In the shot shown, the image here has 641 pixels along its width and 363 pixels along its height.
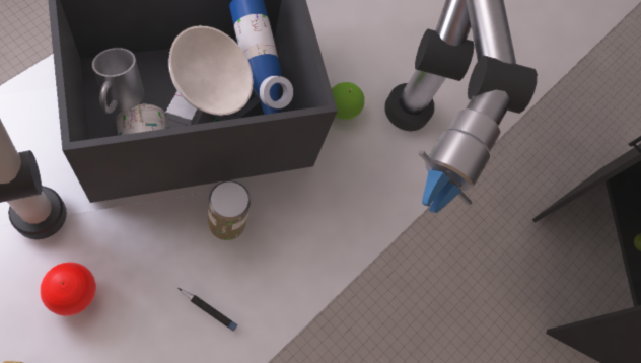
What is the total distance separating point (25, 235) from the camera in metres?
0.947

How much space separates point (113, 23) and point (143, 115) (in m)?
0.187

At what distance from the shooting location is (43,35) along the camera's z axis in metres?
1.965

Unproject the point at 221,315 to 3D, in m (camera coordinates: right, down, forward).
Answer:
(-0.161, 0.218, 0.966)

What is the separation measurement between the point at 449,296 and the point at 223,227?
112.4 cm

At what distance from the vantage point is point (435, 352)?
5.962 ft

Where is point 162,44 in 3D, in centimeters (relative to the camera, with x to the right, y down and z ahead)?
(-30.2, -26.3, 111.8)

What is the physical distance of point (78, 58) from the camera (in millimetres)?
1070

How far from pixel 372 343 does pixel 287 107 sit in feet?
3.048

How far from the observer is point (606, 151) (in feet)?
7.194

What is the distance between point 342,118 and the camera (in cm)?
112.1

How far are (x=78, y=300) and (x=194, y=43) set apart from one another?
1.429 ft

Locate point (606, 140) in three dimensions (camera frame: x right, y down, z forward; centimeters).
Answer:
(103.0, -15.0, 221.1)

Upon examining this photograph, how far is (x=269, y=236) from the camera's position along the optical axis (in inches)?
40.98

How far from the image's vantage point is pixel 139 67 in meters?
1.112

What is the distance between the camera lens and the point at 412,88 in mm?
1080
